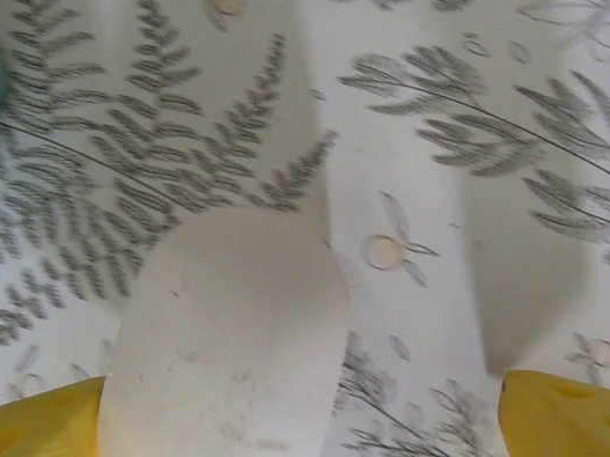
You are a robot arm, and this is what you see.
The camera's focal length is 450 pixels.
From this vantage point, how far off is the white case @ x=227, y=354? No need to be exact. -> ~3 inches
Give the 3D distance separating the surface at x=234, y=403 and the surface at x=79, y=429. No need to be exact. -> ~1 inch
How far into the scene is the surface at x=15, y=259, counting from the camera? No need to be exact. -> ~4 inches
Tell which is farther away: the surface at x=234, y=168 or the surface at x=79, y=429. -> the surface at x=234, y=168
